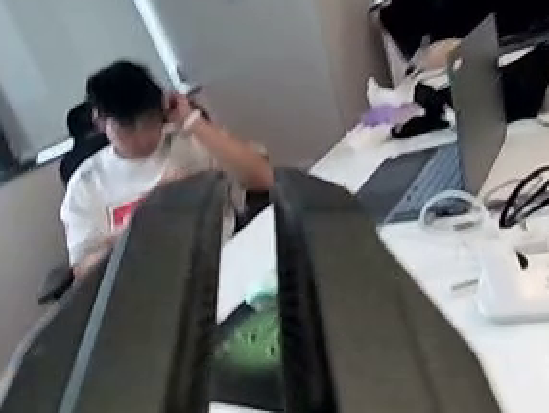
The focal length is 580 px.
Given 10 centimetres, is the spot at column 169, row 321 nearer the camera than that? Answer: Yes
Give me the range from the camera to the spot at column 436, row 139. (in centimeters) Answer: 123.9 centimetres
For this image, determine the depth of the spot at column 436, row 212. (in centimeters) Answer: 90.6 centimetres
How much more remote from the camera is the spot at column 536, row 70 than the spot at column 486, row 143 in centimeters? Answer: 17.3 centimetres
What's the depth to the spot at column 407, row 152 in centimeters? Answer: 123.1 centimetres
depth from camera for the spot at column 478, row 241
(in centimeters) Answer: 78.1 centimetres
